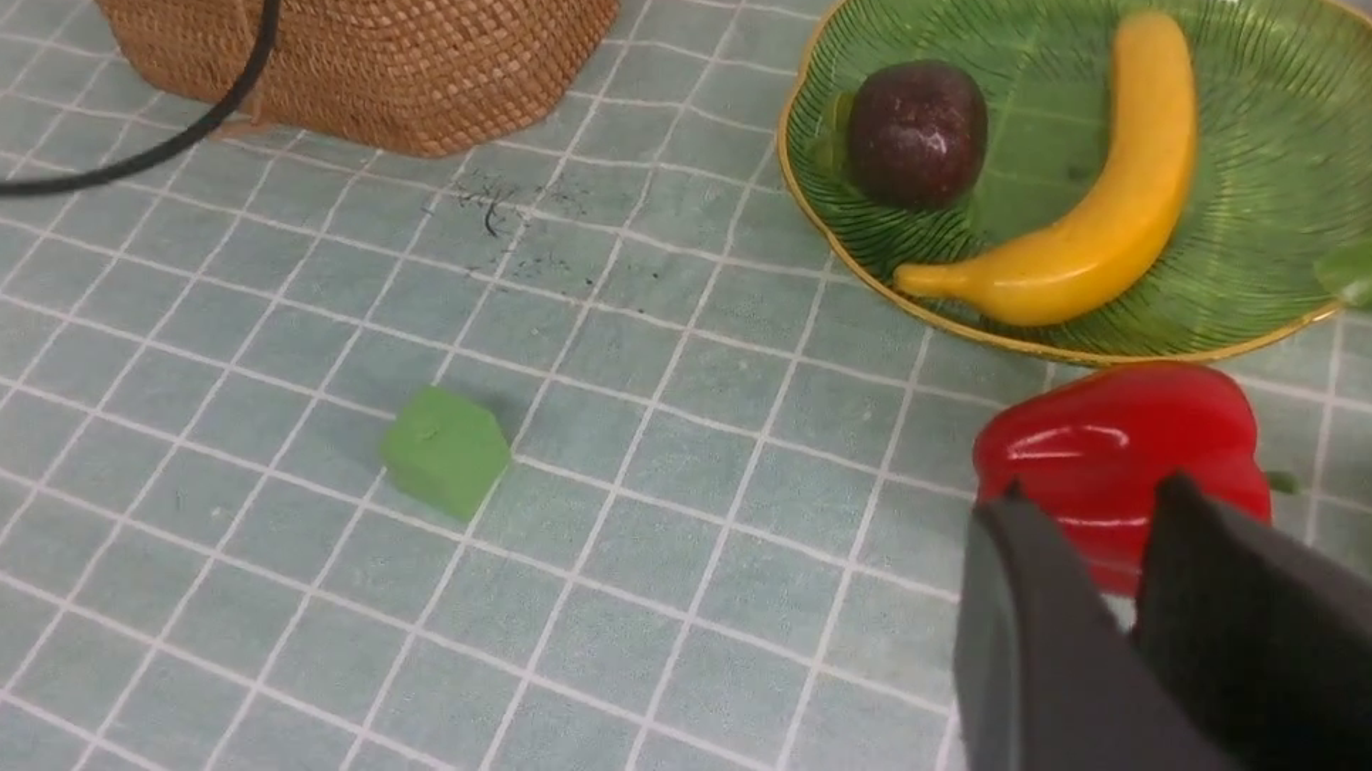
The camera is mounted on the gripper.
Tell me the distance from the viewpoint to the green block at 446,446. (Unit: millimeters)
Roughly 498 millimeters.

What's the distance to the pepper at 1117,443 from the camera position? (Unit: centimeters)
Roughly 41.4 centimeters.

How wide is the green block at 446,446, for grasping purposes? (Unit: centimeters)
Roughly 4.9 centimeters.

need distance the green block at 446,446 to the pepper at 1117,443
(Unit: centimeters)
Roughly 24.0 centimeters.

